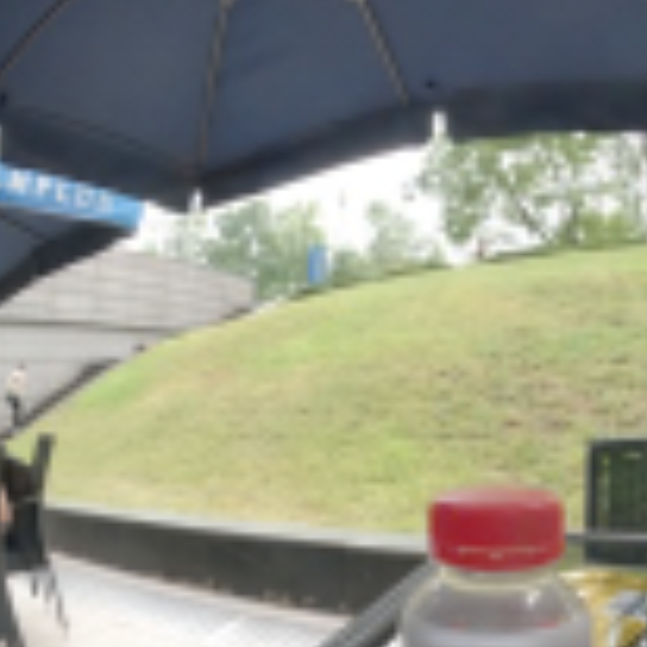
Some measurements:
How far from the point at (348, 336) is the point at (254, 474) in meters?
1.87 m
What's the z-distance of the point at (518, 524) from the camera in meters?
0.13 m
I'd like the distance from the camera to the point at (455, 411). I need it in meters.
3.65 m
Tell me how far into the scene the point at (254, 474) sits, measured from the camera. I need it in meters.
3.84 m
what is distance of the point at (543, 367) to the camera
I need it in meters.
3.74 m
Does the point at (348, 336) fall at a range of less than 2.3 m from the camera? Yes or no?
no
